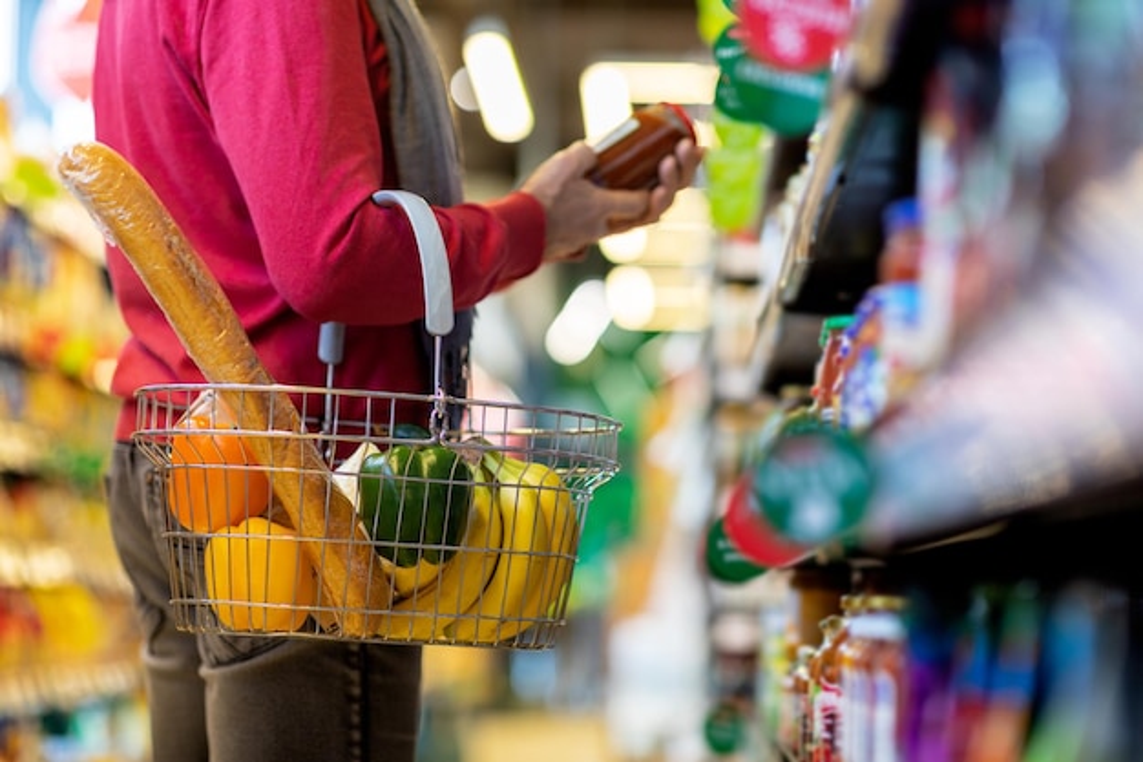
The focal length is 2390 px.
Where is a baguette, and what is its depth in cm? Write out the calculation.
Pixel: (234, 366)
Endpoints: (88, 143), (380, 622)
Span in pixels = sqrt((380 - 88)^2 + (622 - 143)^2) = 561 px
Real span: about 46.8 cm
Distance = focal length * real span / span in pixels = 2390 * 46.8 / 561 = 199.4 cm
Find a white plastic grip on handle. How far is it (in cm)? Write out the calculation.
Pixel: (428, 256)
Endpoints: (406, 190), (450, 331)
Span in pixels = sqrt((450 - 406)^2 + (331 - 190)^2) = 148 px
Real span: about 12.4 cm
Distance = focal length * real span / span in pixels = 2390 * 12.4 / 148 = 200.2 cm
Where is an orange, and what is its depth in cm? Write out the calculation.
Pixel: (212, 476)
Endpoints: (190, 413), (232, 525)
Span in pixels = sqrt((232 - 190)^2 + (525 - 413)^2) = 120 px
Real span: about 10.0 cm
Distance = focal length * real span / span in pixels = 2390 * 10.0 / 120 = 199.2 cm
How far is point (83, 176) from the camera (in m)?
1.989
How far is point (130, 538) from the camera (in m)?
2.313
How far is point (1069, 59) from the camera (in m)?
1.556
